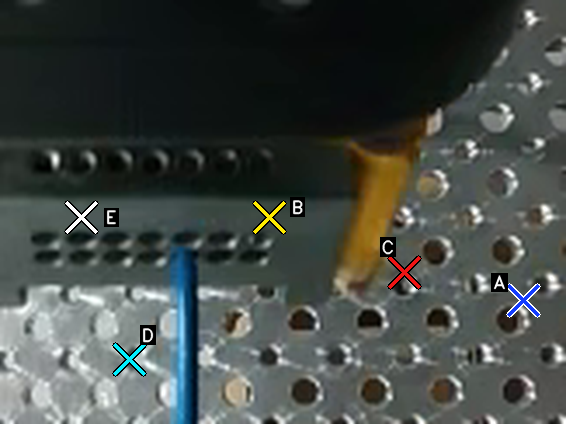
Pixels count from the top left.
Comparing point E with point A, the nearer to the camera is point E.
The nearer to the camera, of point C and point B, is point B.
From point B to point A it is two hundred thirteen millimetres.
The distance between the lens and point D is three hundred thirteen millimetres.
